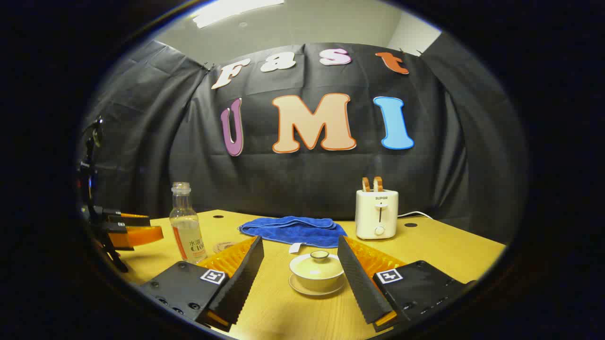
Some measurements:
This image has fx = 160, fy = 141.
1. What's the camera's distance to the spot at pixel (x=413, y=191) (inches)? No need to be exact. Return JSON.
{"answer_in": 22}
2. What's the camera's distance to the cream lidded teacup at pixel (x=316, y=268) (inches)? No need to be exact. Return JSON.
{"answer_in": 7}
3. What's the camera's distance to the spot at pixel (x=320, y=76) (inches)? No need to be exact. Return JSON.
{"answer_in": 26}
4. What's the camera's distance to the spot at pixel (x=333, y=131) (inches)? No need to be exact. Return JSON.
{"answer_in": 25}
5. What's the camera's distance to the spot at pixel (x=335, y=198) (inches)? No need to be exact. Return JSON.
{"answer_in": 26}
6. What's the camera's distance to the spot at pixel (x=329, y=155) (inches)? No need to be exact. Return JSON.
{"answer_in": 26}
